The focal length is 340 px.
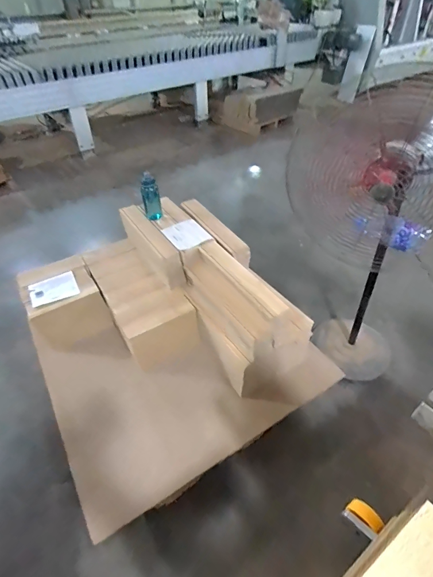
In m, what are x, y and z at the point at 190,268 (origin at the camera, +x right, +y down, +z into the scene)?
(-0.120, -0.093, 1.541)

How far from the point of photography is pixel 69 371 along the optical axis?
1.434m

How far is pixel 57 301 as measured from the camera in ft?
5.005

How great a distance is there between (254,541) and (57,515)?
73.3 centimetres

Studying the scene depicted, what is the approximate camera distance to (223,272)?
147.8 cm

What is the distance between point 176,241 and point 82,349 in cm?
62.7

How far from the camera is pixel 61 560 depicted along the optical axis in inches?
45.16

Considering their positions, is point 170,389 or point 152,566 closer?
point 152,566

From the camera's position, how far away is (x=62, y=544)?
1184mm

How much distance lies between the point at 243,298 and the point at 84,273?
0.811 metres

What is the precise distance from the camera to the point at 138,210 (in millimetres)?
1779

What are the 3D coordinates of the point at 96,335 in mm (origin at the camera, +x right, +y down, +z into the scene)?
(-534, 210, 1493)

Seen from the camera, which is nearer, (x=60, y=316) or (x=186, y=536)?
(x=186, y=536)

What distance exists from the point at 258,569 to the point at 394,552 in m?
1.102

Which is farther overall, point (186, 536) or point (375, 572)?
point (186, 536)

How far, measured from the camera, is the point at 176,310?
1.527 meters

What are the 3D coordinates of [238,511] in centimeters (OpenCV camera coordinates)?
(8.0, 83.0, 124.9)

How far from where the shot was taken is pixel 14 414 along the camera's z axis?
5.508ft

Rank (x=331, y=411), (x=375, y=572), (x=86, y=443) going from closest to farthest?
(x=375, y=572) < (x=86, y=443) < (x=331, y=411)

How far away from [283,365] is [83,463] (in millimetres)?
883

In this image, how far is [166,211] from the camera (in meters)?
1.778

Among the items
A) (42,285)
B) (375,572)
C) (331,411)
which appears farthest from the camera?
(42,285)

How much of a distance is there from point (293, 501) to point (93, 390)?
91.1 cm
